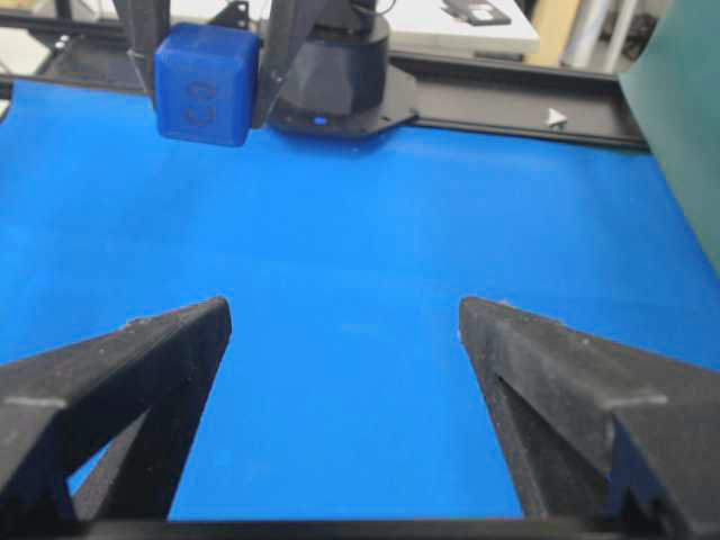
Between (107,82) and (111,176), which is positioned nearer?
(111,176)

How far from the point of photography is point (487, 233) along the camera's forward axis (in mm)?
656

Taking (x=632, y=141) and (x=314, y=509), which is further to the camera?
(x=632, y=141)

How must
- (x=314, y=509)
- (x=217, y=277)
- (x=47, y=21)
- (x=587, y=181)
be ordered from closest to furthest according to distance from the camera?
1. (x=314, y=509)
2. (x=217, y=277)
3. (x=587, y=181)
4. (x=47, y=21)

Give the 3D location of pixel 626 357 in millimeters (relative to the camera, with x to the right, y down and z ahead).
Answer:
(39, 11, 105)

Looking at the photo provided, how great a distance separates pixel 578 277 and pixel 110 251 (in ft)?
1.272

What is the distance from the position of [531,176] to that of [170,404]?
650 mm

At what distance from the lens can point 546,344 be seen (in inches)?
4.43

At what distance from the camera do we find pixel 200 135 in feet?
0.925

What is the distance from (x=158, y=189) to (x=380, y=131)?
0.233 meters

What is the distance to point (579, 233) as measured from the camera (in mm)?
673

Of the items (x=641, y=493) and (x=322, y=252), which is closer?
(x=641, y=493)

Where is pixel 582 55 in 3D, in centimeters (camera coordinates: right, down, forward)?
(75.8, -74.8, 244.8)

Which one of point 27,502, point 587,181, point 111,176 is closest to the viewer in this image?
point 27,502

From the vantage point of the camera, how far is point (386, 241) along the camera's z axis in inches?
24.81

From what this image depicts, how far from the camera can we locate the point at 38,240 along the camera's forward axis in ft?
1.888

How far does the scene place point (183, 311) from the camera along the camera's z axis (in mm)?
137

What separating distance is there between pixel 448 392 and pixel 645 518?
437 mm

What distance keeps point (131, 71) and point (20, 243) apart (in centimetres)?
31.7

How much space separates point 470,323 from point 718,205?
61.3cm

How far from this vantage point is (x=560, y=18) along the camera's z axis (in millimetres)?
2372

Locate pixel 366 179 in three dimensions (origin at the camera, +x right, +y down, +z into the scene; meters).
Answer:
(0.010, -0.095, 0.696)

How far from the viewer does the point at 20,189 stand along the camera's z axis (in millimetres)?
621
